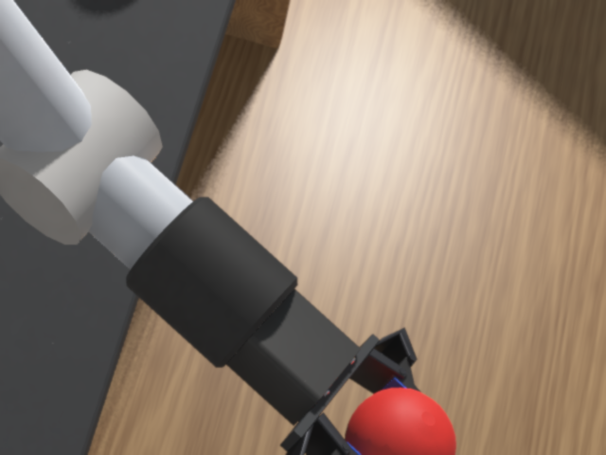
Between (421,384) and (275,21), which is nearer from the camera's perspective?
(421,384)

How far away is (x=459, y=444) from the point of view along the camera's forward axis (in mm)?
1735

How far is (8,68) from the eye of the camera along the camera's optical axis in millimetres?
762

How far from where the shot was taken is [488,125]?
1.937 meters

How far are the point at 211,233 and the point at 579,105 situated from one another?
125.1cm

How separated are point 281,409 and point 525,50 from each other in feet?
4.181

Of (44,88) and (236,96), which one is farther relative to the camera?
(236,96)

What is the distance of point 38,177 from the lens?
0.792 meters

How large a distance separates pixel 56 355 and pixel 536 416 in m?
0.942

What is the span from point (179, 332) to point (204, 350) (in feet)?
0.063

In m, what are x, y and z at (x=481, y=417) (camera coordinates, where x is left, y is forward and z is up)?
(-0.218, 1.753, -0.231)

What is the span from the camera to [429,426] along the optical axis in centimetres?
80.3

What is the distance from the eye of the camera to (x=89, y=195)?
2.650 feet

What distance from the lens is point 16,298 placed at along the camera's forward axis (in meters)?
0.962

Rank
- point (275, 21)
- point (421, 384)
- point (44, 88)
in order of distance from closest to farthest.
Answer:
1. point (44, 88)
2. point (421, 384)
3. point (275, 21)

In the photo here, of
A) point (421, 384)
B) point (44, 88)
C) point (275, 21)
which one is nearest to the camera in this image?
point (44, 88)

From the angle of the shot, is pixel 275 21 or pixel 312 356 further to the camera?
pixel 275 21

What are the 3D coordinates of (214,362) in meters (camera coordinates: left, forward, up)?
(0.050, 0.819, -0.077)

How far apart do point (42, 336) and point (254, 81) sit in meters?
1.008

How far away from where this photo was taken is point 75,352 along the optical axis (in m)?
0.951

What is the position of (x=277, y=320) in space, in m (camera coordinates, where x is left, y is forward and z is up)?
(0.014, 0.820, -0.053)

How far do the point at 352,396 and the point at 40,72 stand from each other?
102.9 centimetres

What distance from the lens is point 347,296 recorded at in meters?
1.801
